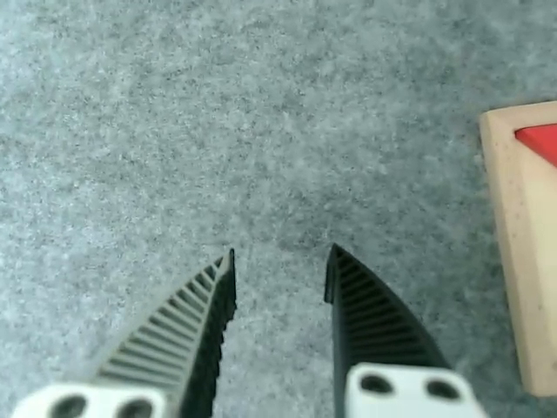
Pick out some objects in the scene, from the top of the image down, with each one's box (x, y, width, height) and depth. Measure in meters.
1. wooden tray: [480, 102, 77, 294]; 0.170 m
2. red triangle block: [515, 125, 42, 42]; 0.167 m

